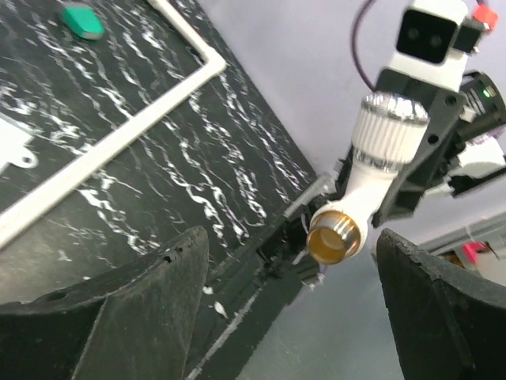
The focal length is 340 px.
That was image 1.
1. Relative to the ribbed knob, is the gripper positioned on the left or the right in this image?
left
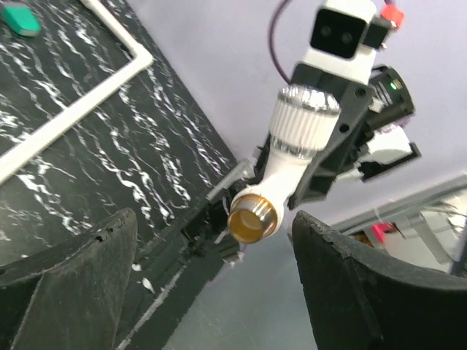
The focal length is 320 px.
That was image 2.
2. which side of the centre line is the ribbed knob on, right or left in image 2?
right
